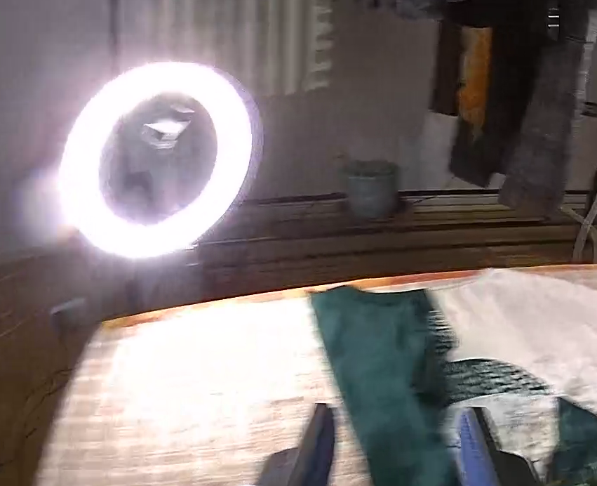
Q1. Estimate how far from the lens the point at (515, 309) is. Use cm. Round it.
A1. approx. 52 cm

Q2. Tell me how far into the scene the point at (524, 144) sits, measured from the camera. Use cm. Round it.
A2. approx. 78 cm

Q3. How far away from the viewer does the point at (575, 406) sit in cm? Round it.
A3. approx. 35 cm

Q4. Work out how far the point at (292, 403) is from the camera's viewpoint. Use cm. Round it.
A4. approx. 43 cm

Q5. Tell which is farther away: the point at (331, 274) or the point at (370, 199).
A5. the point at (331, 274)

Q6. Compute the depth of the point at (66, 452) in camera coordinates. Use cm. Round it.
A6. approx. 40 cm

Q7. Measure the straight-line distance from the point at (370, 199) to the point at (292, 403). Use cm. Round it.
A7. approx. 63 cm

